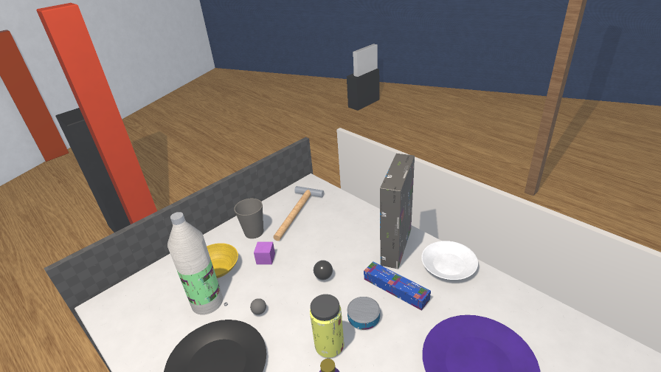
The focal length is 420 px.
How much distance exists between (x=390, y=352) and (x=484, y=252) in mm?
612

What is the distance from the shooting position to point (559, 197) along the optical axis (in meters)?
2.569

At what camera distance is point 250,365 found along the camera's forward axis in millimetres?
998

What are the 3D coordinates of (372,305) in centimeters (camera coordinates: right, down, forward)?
(11.0, 31.0, 108.8)

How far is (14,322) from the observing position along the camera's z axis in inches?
81.07

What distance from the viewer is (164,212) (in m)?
1.293

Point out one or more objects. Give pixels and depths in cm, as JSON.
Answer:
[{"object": "ball", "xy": [258, 306], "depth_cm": 110.8}, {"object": "box", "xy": [396, 209], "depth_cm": 111.2}, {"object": "bottle", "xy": [194, 266], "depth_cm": 104.7}, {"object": "can", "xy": [364, 313], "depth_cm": 106.9}]

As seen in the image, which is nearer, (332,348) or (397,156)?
(332,348)

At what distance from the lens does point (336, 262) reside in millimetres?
1275

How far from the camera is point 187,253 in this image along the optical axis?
1.020 metres

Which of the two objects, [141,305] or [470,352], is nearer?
[470,352]

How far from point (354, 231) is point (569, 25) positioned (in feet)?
5.164

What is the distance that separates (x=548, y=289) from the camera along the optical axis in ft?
4.352

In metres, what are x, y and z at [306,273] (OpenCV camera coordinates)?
(-0.071, 0.260, 1.246)

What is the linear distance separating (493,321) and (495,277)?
0.173 metres

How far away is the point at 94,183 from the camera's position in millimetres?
2290

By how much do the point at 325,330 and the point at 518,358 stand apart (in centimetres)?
45.0

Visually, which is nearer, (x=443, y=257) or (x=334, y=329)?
(x=334, y=329)
